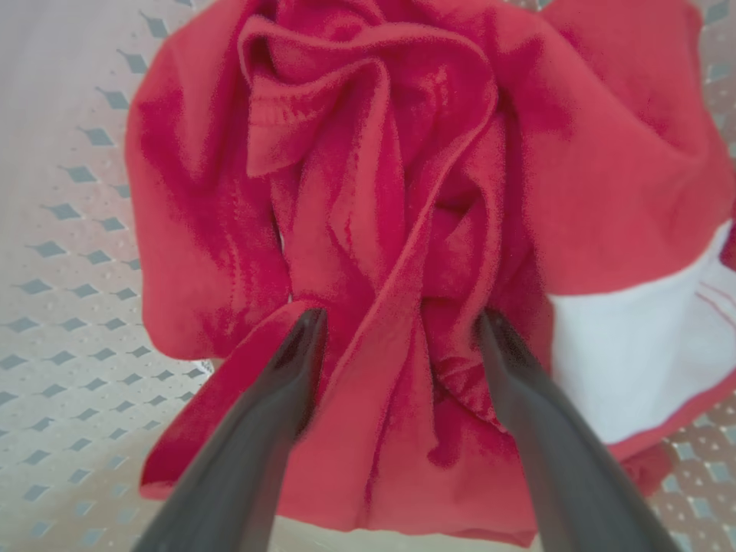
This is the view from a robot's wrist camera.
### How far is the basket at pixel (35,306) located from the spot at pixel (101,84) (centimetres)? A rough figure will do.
8

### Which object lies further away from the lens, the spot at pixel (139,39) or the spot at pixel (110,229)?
spot at pixel (110,229)

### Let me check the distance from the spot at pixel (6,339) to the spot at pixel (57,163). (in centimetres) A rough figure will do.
7

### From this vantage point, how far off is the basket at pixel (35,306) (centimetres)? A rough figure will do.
14

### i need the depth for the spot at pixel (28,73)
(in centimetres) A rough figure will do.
11

